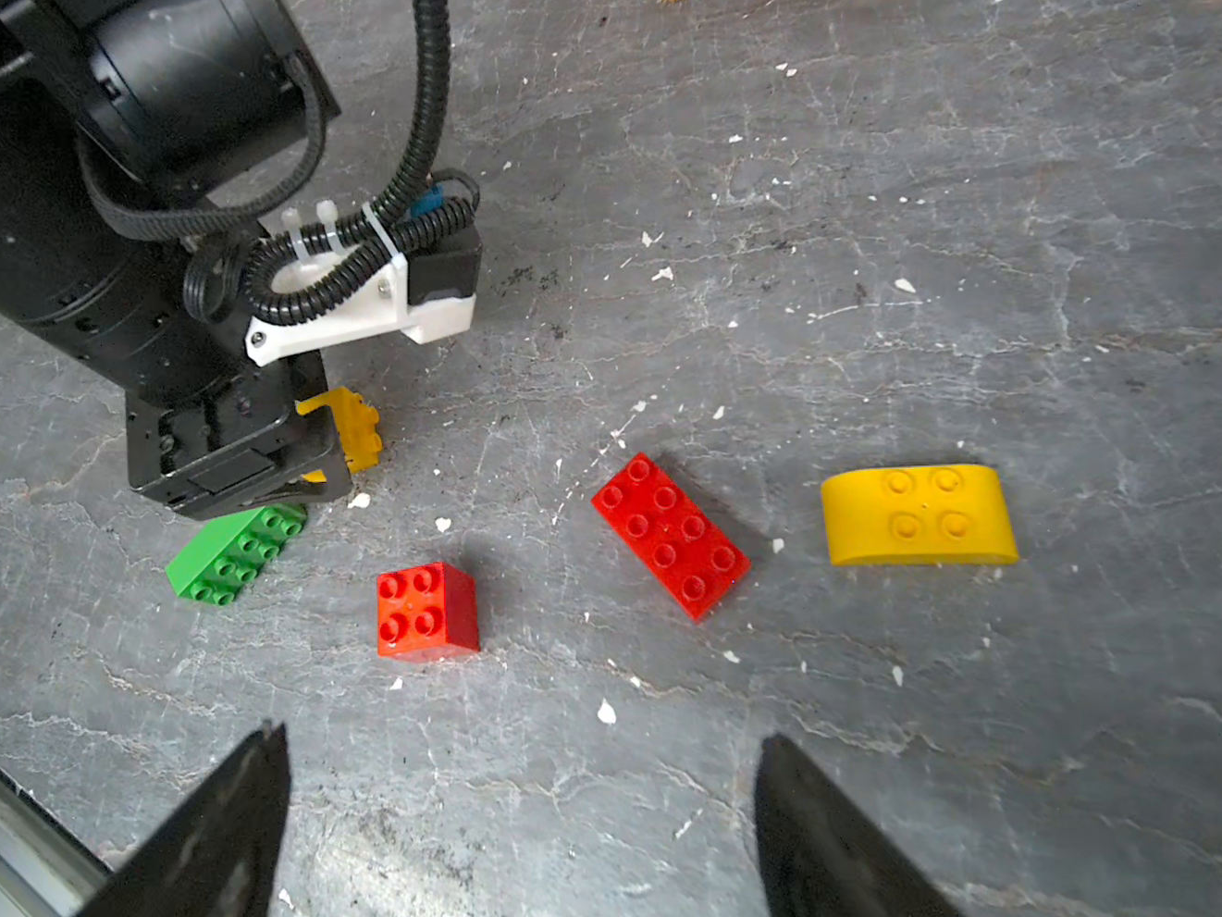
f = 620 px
Operator: Estimate the camera's range to the wider red studded brick at pixel (660, 524). Measure in millimetres. No need to be exact.
Robot: I'd estimate 265 mm.
Operator: Depth estimate for the long green lego brick at pixel (235, 547), please. Measure in millimetres. No need to be exact.
Robot: Roughly 316 mm from the viewpoint.
Operator: How far should the jaws open to grab the wider red studded brick at pixel (660, 524) in millimetres? No need to be exact.
Robot: 30 mm or so.
